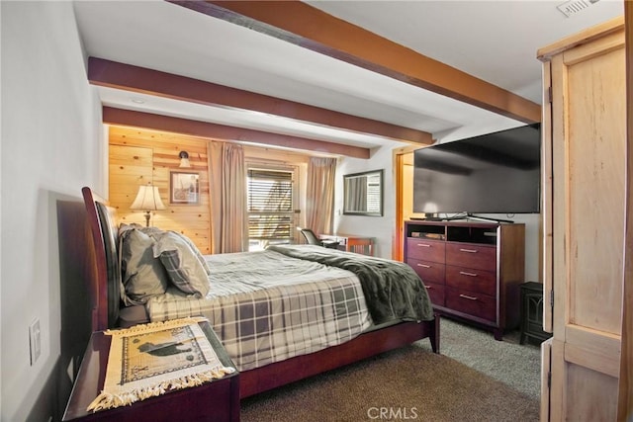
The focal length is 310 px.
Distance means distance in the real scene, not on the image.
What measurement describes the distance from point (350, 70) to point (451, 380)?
2.48 metres

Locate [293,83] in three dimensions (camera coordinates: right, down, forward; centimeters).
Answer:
(-21, -115, 279)

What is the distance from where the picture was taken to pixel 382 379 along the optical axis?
219 centimetres

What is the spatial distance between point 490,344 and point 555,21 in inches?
102

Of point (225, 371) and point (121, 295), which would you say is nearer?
point (225, 371)

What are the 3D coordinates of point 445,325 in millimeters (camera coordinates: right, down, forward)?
(1404, 1248, 3361)

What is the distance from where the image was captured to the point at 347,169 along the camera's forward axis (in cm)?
608

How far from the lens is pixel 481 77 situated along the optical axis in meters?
2.66

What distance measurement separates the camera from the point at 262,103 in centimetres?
306

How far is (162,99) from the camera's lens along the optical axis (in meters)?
3.18

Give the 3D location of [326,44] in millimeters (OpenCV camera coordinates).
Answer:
(61, -980, 1822)

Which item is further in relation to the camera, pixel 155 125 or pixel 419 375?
pixel 155 125

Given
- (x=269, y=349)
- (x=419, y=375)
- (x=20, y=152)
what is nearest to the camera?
(x=20, y=152)

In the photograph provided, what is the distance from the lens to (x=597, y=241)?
44.8 inches

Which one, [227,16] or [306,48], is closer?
[227,16]

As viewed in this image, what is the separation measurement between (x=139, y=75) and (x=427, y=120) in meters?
3.14

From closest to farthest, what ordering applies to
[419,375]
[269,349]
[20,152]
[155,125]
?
1. [20,152]
2. [269,349]
3. [419,375]
4. [155,125]

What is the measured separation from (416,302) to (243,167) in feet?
11.8

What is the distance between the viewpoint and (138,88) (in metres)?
2.51

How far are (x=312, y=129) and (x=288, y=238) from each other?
2300mm

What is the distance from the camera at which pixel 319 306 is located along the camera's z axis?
2.11 meters

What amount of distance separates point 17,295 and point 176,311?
0.91 metres

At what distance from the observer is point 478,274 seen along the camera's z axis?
319cm
